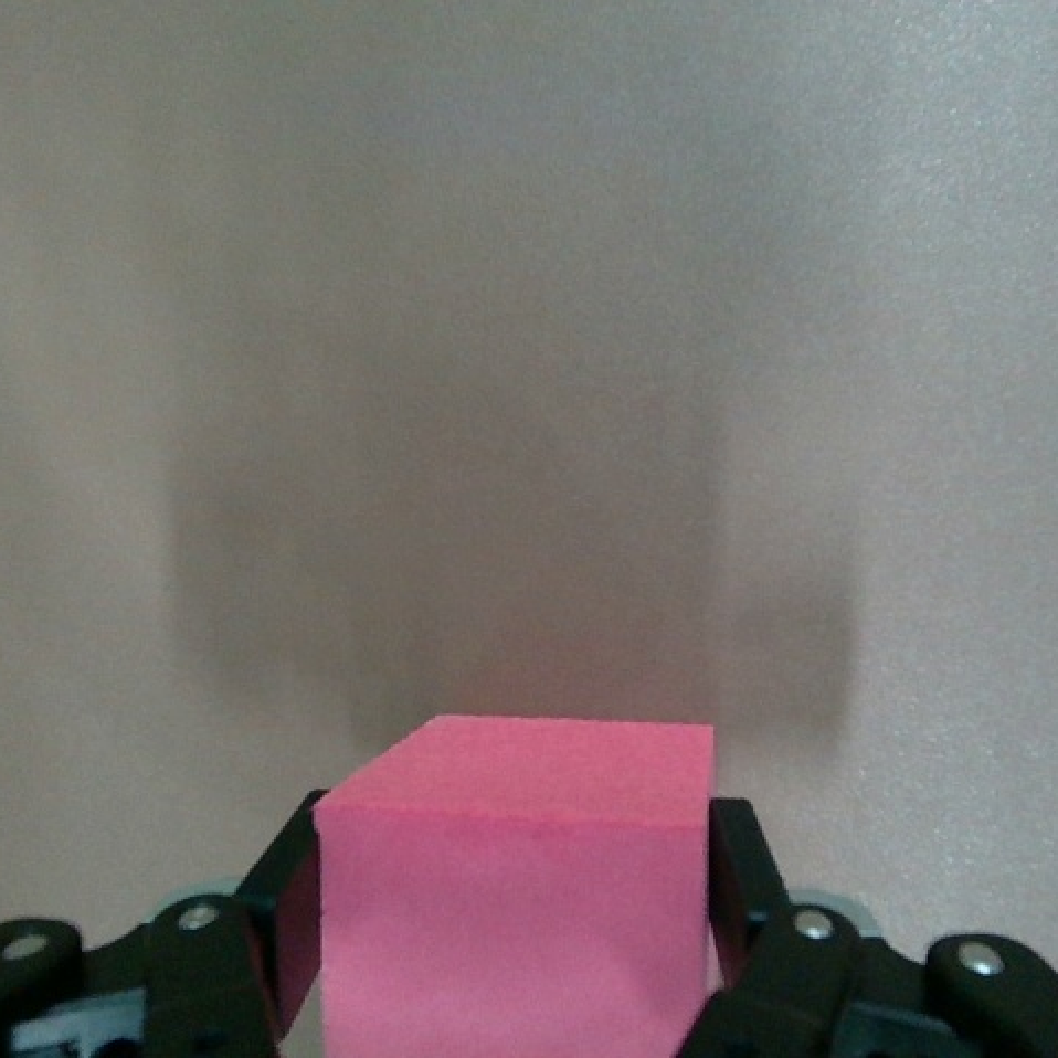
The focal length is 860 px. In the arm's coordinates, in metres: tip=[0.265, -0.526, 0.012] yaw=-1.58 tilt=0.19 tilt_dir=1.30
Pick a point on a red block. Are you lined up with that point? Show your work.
Red block: pixel (517, 884)
Going straight down, the gripper lands at: (529, 860)
Gap right in the image ≈ 0.007 m
Gap up in the image ≈ 0.011 m (as if seen from straight overhead; perspective puts the point's pixel below the landing spot)
Image right, in the arm's axes = (cos(yaw), sin(yaw)) = (cos(-1.58), sin(-1.58)) = (-0.009, -1.000)
Image up, in the arm's axes = (-sin(yaw), cos(yaw)) = (1.000, -0.009)
Move = gap right · image right + gap up · image up = 0.007 · (-0.009, -1.000) + 0.011 · (1.000, -0.009) = (0.011, -0.007) m
Target = tip + move = (0.265, -0.526) + (0.011, -0.007) = (0.276, -0.533) m
Length of the move = √(0.011² + (-0.007)²) = 0.013 m
Lined up (within 0.02 m)? 0.013 < 0.02, so yes
